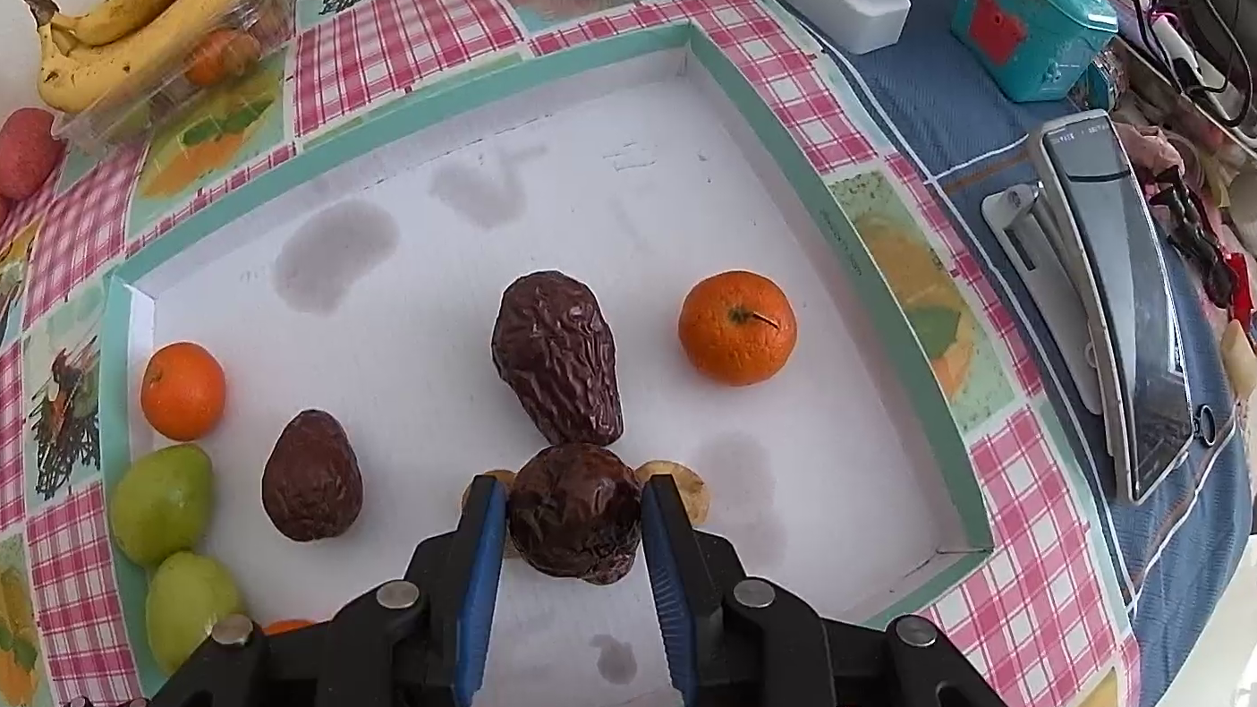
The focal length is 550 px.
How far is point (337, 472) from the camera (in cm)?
15.3
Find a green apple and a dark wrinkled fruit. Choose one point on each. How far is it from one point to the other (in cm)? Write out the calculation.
Green apple: at (194, 590), depth ≈ 13.7 cm
Dark wrinkled fruit: at (552, 344), depth ≈ 15.3 cm
Difference in the image plane ≈ 14.3 cm
Depth difference = 15.3 − 13.7 = 1.6 cm
Distance = √(difference in the image plane² + depth difference²) = √(14.3² + 1.6²) = 14.4 cm
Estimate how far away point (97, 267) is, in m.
0.229
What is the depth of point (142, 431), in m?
0.186
